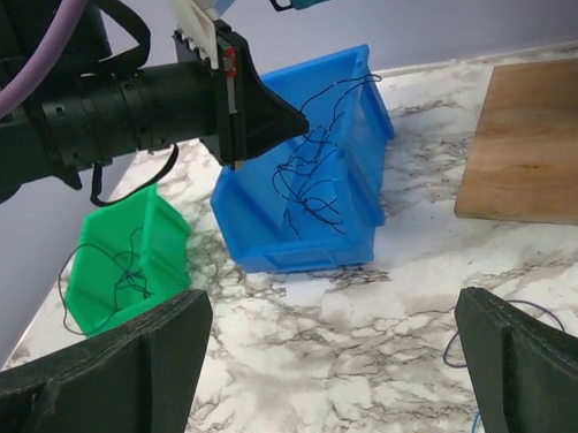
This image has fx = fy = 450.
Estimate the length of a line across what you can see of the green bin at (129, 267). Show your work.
True size ≈ 16.4 cm
Edge pixels: (67, 288), (189, 227)
Apparent size = √((189 - 67)² + (288 - 227)²) = 136 px
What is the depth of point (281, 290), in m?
0.509
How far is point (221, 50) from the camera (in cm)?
30.4
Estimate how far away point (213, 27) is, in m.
0.292
